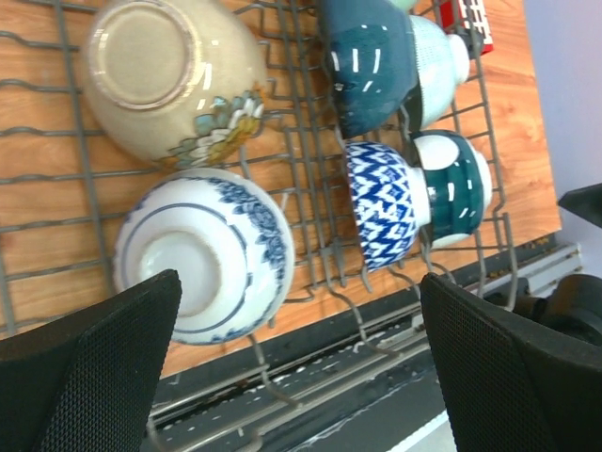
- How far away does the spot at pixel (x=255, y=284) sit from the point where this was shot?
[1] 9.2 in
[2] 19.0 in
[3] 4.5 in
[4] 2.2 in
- 1
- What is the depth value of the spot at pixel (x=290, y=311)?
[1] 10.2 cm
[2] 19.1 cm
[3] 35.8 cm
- 3
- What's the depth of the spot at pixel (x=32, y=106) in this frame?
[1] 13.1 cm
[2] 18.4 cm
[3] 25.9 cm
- 3
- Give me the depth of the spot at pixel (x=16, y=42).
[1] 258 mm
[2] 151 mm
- 1
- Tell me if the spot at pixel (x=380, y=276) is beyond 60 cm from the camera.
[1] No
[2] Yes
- 1
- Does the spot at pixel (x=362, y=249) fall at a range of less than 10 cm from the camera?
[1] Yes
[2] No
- 2
